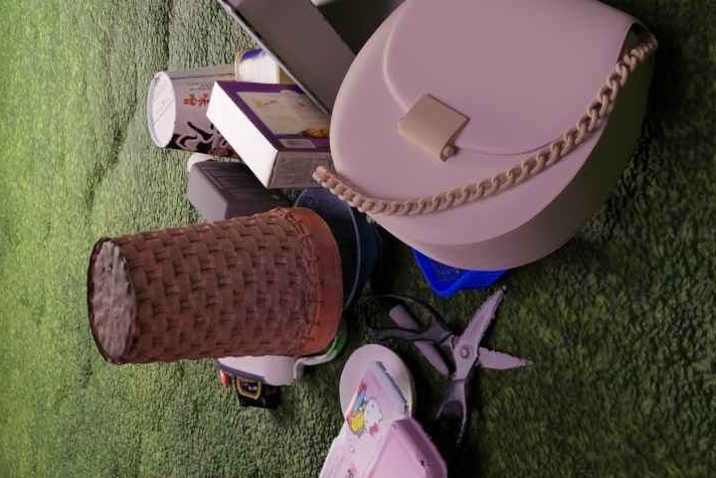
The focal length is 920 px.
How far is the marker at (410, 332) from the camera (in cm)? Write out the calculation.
Edge pixels: (365, 320), (449, 364)
Actual size parallel to the image plane ~ 9.2 cm
Size in pixels = sqrt((449 - 365)**2 + (364 - 320)**2) = 95 px
Distance = focal length * actual size / size in pixels = 920 * 9.2 / 95 = 89.1 cm
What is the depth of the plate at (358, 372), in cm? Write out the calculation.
Edge pixels: (338, 385), (414, 385)
Actual size parallel to the image plane ~ 7.5 cm
Size in pixels = 414 - 338 = 76 px
Distance = focal length * actual size / size in pixels = 920 * 7.5 / 76 = 90.8 cm
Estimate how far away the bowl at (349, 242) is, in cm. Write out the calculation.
Edge pixels: (307, 188), (358, 299)
Actual size parallel to the image plane ~ 12.3 cm
Size in pixels = sqrt((358 - 307)**2 + (299 - 188)**2) = 122 px
Distance = focal length * actual size / size in pixels = 920 * 12.3 / 122 = 92.8 cm
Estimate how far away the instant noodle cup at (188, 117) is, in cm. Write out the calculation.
Edge pixels: (191, 68), (191, 152)
Actual size parallel to the image plane ~ 10.0 cm
Size in pixels = 152 - 68 = 84 px
Distance = focal length * actual size / size in pixels = 920 * 10.0 / 84 = 109.5 cm
